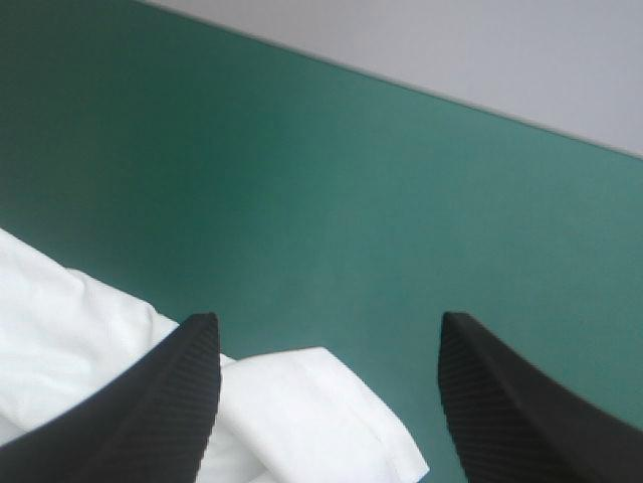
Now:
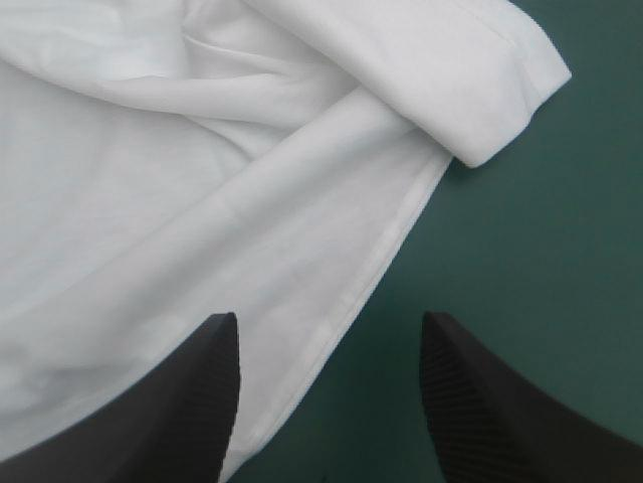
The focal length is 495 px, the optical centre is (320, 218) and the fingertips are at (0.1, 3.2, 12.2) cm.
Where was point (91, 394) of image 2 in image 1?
out of view
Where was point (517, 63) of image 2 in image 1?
[388, 462]
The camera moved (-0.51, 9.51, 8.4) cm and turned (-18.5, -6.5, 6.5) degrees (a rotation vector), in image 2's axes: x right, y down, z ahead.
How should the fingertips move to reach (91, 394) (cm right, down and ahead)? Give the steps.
Match in image 1: out of view, so can't triangulate
Estimated depth ≈ 22.4 cm
Right of the camera ≈ -10.2 cm
Down from the camera ≈ 7.9 cm
Offset = (right, down, depth) - fingertips = (-10.2, 7.9, 22.4) - (0.1, 3.2, 12.2) = (-10.3, 4.7, 10.2) cm
Is that point where the fingertips would close? no
